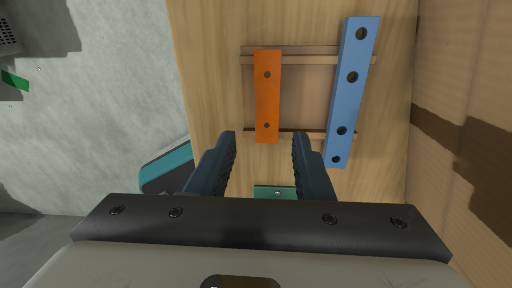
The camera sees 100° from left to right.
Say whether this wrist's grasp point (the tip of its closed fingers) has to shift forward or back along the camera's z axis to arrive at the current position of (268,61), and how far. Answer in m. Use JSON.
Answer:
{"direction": "forward", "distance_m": 0.032}

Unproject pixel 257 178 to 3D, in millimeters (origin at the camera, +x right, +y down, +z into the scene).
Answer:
(2, 46, 284)

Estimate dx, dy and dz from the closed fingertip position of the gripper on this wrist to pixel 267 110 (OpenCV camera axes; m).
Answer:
(0.006, -0.033, 0.055)

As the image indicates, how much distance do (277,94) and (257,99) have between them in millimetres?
20

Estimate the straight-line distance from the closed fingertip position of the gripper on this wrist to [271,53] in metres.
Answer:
0.09

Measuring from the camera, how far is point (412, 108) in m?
0.22

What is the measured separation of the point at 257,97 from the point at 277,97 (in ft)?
0.07

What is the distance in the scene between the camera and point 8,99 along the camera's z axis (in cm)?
116.2

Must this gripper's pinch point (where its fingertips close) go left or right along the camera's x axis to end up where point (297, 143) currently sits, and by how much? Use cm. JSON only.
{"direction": "right", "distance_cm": 2.1}

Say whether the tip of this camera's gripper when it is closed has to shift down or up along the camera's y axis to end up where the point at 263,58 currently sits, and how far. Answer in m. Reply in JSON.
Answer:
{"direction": "up", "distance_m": 0.077}

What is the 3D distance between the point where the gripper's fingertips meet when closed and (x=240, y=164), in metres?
0.12

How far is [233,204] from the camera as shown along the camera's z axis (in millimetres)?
75

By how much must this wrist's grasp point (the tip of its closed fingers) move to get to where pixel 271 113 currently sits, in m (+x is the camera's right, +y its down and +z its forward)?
(0.010, -0.030, 0.057)

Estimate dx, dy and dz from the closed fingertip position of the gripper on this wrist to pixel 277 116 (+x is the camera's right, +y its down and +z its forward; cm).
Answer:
(1.6, -2.7, 5.8)

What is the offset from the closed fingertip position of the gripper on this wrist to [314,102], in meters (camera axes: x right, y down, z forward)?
(0.055, -0.042, 0.060)

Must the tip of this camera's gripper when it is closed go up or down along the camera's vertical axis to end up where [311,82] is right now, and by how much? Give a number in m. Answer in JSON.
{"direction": "up", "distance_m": 0.060}

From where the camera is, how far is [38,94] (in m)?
1.13

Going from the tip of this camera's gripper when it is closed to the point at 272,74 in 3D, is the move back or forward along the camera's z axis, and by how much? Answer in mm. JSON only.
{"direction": "forward", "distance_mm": 38}

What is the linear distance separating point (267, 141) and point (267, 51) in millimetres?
92

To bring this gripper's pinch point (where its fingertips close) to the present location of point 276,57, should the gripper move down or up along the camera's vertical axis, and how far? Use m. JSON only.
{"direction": "up", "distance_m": 0.077}
